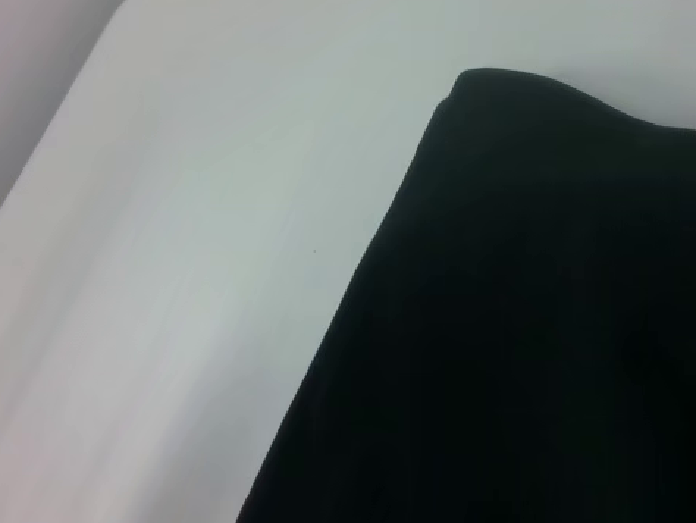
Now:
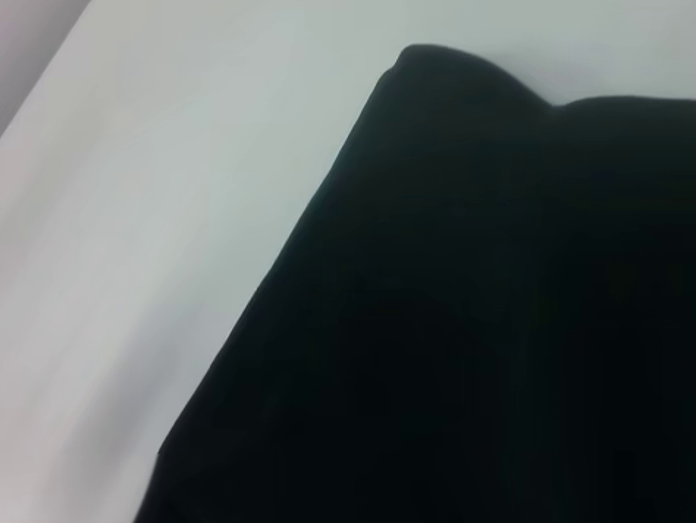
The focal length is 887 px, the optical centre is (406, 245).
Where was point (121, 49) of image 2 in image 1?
[152, 68]
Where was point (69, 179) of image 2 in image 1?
[106, 211]
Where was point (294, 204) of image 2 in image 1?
[363, 245]
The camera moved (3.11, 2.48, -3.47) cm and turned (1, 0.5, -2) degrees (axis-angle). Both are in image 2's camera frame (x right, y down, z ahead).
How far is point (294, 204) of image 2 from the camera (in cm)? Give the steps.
Same point in image 1: (363, 245)
Lens distortion: small
Without the rotation = (363, 245) rotated by (-1, -0.5, 2) degrees = (355, 259)
Shift in x = 355 - 294 = 61 px
Pixels from centre = 355 - 406 = -51 px
Depth = (focal length * move right - pixels from centre * move ahead) / shift = (887 * 3.11 - (-51) * (-3.47)) / 61 = (2758.57 - 176.97) / 61 = 2581.6 / 61 = 42.3 cm
